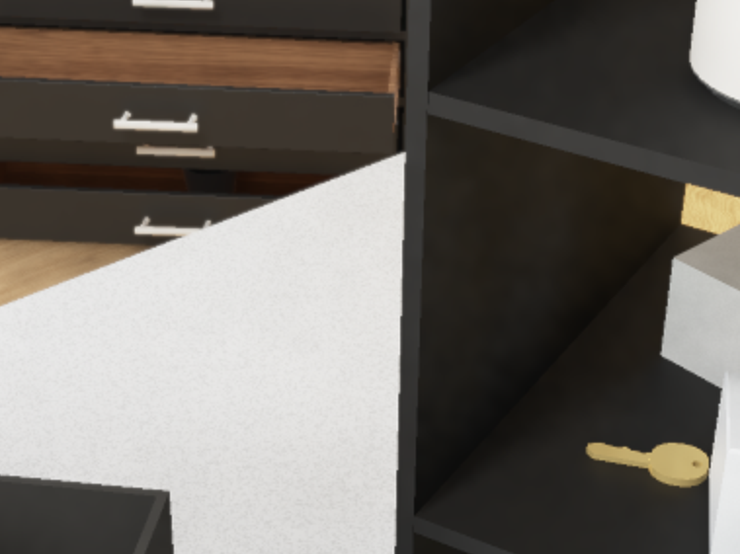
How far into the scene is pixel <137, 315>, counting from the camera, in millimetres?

1044mm.

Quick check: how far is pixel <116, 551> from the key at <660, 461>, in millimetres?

241mm.

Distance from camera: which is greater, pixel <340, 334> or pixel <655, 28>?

Pixel <340, 334>.

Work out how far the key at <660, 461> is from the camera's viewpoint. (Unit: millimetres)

626mm.

